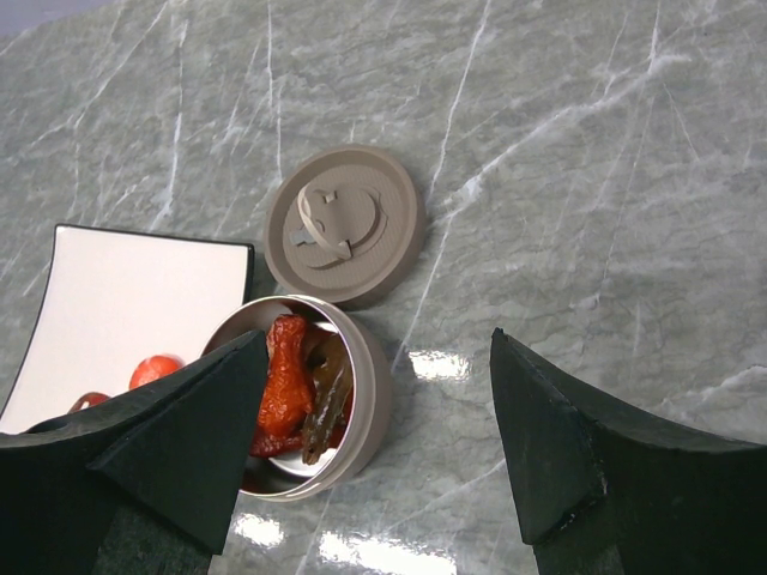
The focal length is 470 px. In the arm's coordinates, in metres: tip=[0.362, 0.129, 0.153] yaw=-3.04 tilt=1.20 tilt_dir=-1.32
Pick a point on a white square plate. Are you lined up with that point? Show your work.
White square plate: at (128, 298)
Spot straight below the gripper: (474, 383)
Error right in the picture ≈ -0.267 m
Error up in the picture ≈ 0.072 m
Picture right, in the arm's axes = (cos(yaw), sin(yaw)) = (cos(-3.04), sin(-3.04)) = (-0.995, -0.101)
Picture up, in the arm's axes = (-sin(yaw), cos(yaw)) = (0.101, -0.995)
Move = error right × picture right + error up × picture up = -0.267 × (-0.995, -0.101) + 0.072 × (0.101, -0.995) = (0.273, -0.045) m
New position = tip + move = (0.362, 0.129) + (0.273, -0.045) = (0.635, 0.084) m
Length of the move = √(0.273² + (-0.045)²) = 0.277 m
Lined up (within 0.02 m)? 0.277 ≥ 0.02, so no
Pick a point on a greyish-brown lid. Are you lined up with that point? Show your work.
Greyish-brown lid: at (348, 216)
Spot straight below the gripper: (474, 383)
Error right in the picture ≈ -0.075 m
Error up in the picture ≈ 0.111 m
Picture right, in the arm's axes = (cos(yaw), sin(yaw)) = (cos(-3.04), sin(-3.04)) = (-0.995, -0.101)
Picture up, in the arm's axes = (-sin(yaw), cos(yaw)) = (0.101, -0.995)
Move = error right × picture right + error up × picture up = -0.075 × (-0.995, -0.101) + 0.111 × (0.101, -0.995) = (0.086, -0.103) m
New position = tip + move = (0.362, 0.129) + (0.086, -0.103) = (0.448, 0.026) m
Length of the move = √(0.086² + (-0.103)²) = 0.134 m
Lined up (within 0.02 m)? 0.134 ≥ 0.02, so no
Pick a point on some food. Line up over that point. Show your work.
Food: at (158, 365)
Spot straight below the gripper: (474, 383)
Error right in the picture ≈ -0.222 m
Error up in the picture ≈ 0.018 m
Picture right, in the arm's axes = (cos(yaw), sin(yaw)) = (cos(-3.04), sin(-3.04)) = (-0.995, -0.101)
Picture up, in the arm's axes = (-sin(yaw), cos(yaw)) = (0.101, -0.995)
Move = error right × picture right + error up × picture up = -0.222 × (-0.995, -0.101) + 0.018 × (0.101, -0.995) = (0.223, 0.005) m
New position = tip + move = (0.362, 0.129) + (0.223, 0.005) = (0.585, 0.134) m
Length of the move = √(0.223² + 0.005²) = 0.223 m
Lined up already (within 0.02 m)? 0.223 ≥ 0.02, so no
